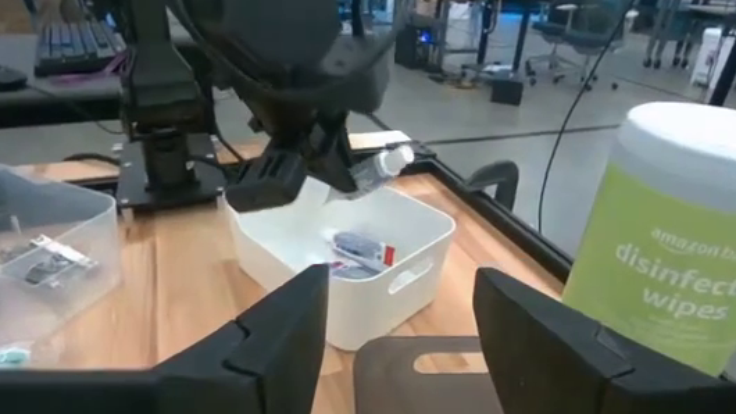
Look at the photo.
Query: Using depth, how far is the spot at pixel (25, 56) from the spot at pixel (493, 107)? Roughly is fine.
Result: The spot at pixel (25, 56) and the spot at pixel (493, 107) sit about 368 cm from each other.
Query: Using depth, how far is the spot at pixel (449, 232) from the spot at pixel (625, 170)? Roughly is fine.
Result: The spot at pixel (449, 232) and the spot at pixel (625, 170) sit about 15 cm from each other.
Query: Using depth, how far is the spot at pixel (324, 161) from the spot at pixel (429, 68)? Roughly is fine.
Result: The spot at pixel (324, 161) and the spot at pixel (429, 68) sit about 489 cm from each other.
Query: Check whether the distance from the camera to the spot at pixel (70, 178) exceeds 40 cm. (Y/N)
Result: Y
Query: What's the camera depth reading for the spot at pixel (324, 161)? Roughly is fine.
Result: From where the picture was taken, the spot at pixel (324, 161) is about 33 cm away.
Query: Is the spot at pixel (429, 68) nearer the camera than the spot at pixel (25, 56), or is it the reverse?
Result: In the depth comparison of the spot at pixel (429, 68) and the spot at pixel (25, 56), the closer one is the spot at pixel (25, 56).
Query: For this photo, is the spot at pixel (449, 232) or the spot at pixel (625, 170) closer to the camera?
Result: Of the spot at pixel (449, 232) and the spot at pixel (625, 170), the one in front from the camera's view is the spot at pixel (625, 170).
